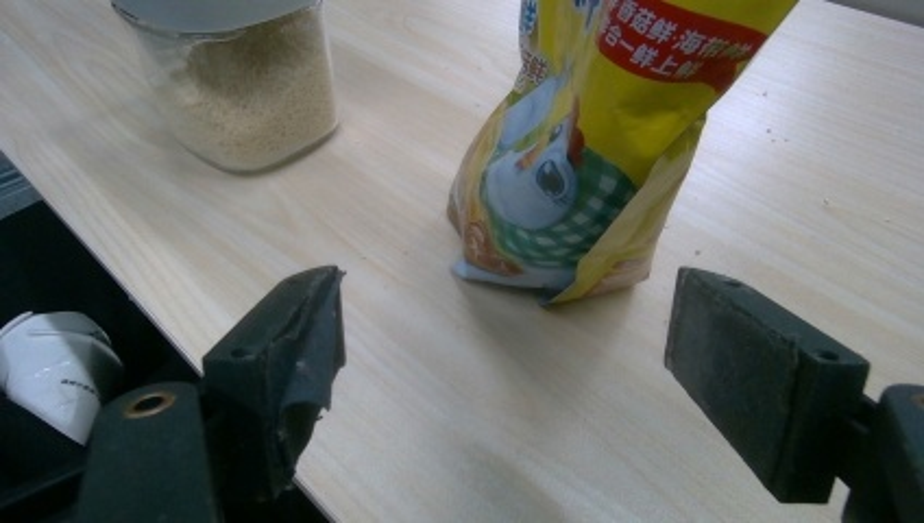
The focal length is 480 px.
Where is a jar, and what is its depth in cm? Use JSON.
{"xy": [236, 53], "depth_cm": 18.8}
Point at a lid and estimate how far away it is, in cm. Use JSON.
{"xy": [210, 22], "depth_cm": 17.1}
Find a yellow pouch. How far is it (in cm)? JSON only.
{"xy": [578, 157], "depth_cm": 10.7}
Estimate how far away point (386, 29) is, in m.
0.35
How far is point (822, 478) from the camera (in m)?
0.07
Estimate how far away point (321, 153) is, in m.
0.24
